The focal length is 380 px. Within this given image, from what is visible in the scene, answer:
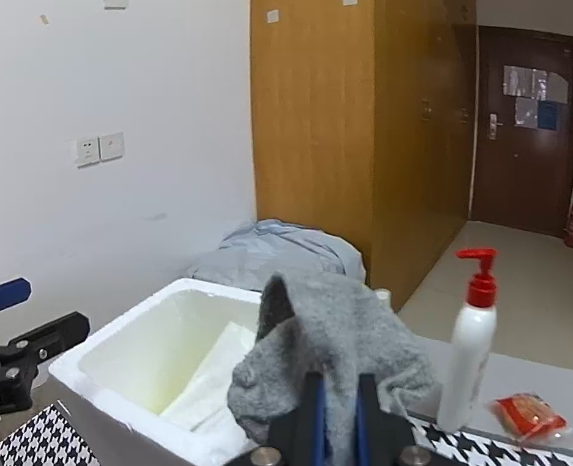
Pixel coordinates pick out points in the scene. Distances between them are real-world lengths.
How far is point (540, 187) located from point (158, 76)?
3386 mm

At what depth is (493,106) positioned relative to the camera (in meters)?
3.089

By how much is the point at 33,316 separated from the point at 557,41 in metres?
4.159

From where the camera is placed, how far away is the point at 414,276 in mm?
2098

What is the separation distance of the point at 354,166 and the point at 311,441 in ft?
4.650

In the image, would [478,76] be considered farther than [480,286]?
Yes

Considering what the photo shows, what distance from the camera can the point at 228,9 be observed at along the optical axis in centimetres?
139.6

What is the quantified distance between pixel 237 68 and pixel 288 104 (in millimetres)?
287

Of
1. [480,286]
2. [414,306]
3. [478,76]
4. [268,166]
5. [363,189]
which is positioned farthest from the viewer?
[478,76]

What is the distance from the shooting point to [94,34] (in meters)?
0.975

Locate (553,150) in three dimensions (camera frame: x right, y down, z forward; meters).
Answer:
(2.461, -0.882, 2.847)

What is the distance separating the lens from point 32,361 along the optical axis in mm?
151

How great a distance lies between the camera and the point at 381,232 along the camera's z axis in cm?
156.6

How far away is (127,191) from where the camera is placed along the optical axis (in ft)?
3.963

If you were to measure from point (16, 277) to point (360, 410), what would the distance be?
116.5 centimetres

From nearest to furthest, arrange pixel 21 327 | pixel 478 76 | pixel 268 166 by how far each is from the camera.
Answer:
pixel 21 327
pixel 268 166
pixel 478 76

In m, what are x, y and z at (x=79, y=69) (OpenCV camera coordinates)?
(-0.657, -0.528, 0.969)

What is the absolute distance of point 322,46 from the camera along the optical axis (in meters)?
1.358

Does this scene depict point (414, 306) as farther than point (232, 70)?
Yes

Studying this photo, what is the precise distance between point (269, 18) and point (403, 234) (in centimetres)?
122.6

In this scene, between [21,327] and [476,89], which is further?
[476,89]

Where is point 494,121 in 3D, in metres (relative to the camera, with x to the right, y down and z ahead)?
(1.947, -1.151, 3.126)

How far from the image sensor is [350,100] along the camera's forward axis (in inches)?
53.58
